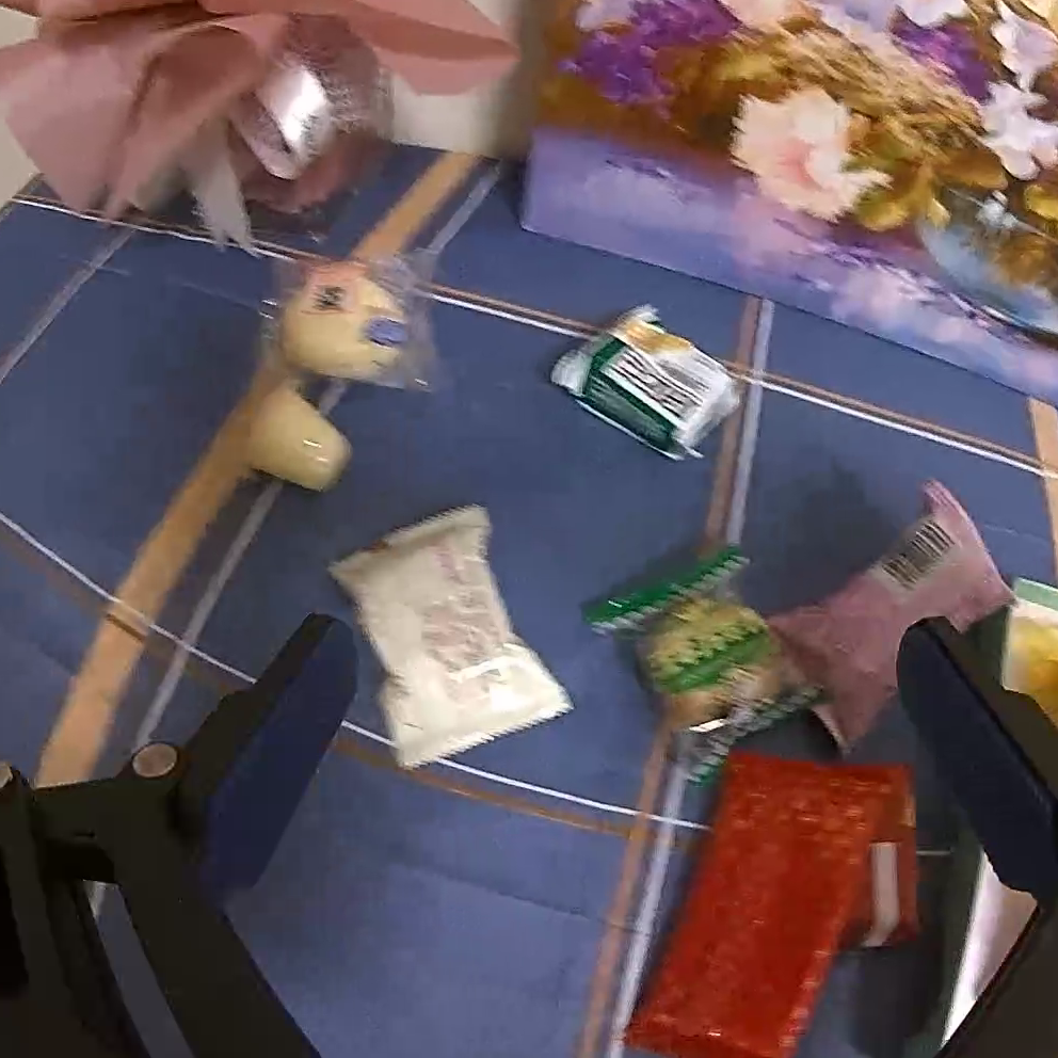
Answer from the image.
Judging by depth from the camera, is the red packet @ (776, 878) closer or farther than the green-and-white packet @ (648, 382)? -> closer
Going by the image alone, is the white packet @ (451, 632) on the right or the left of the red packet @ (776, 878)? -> left
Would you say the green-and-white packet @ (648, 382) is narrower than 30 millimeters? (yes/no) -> No
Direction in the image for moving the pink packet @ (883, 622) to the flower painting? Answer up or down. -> up
